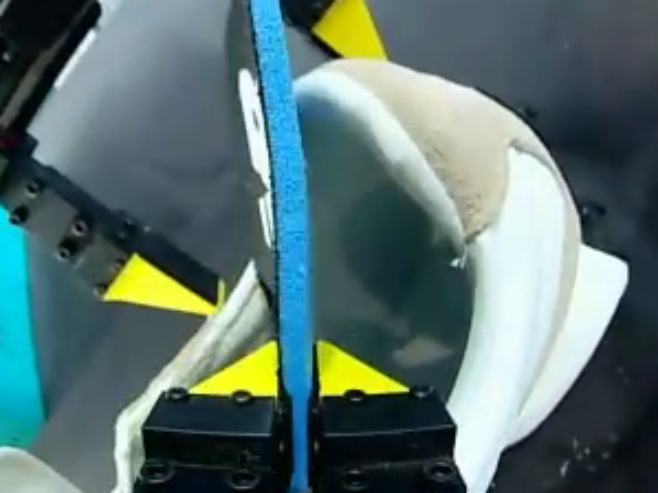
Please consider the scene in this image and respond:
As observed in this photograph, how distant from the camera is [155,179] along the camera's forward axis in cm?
36.8

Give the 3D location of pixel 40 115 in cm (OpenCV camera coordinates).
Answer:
(-56.6, -23.8, 76.1)

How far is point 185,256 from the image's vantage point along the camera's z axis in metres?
0.16

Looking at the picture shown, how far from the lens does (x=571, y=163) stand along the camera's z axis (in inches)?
6.87

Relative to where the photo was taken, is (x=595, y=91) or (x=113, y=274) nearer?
(x=113, y=274)

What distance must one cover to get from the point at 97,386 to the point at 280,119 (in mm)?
315

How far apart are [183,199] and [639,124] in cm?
29.4

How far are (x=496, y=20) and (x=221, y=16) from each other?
0.991 feet

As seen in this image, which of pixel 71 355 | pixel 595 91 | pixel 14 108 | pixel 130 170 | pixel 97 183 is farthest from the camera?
pixel 97 183

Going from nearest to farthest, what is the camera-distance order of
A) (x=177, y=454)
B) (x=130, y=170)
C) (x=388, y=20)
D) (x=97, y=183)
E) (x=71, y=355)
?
(x=177, y=454) < (x=388, y=20) < (x=71, y=355) < (x=130, y=170) < (x=97, y=183)

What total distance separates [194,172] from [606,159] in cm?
27.6

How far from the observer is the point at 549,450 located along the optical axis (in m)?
0.14

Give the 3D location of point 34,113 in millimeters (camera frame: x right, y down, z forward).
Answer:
(-98, -41, 128)

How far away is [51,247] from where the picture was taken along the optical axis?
0.13m

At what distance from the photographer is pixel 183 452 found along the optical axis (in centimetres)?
7.6

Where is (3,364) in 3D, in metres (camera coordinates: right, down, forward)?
(-0.297, 0.124, 0.349)

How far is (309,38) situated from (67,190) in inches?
3.61

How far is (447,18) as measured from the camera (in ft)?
0.79

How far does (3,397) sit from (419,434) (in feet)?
1.30

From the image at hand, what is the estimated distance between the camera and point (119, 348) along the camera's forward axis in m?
0.31

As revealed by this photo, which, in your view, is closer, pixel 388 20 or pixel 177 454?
pixel 177 454

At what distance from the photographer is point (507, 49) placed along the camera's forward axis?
0.21 meters

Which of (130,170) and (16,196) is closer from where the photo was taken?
(16,196)
